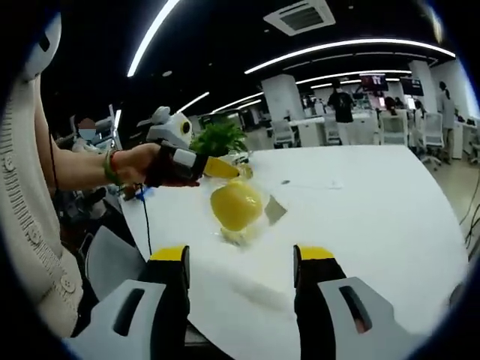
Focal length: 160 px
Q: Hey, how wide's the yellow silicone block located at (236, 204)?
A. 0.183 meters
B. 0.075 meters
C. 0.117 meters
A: B
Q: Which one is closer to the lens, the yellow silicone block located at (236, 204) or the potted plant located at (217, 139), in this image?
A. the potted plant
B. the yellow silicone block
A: B
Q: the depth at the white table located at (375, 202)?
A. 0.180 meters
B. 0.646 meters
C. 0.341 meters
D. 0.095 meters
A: C
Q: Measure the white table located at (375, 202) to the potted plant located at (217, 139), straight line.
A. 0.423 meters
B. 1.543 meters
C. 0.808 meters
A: C
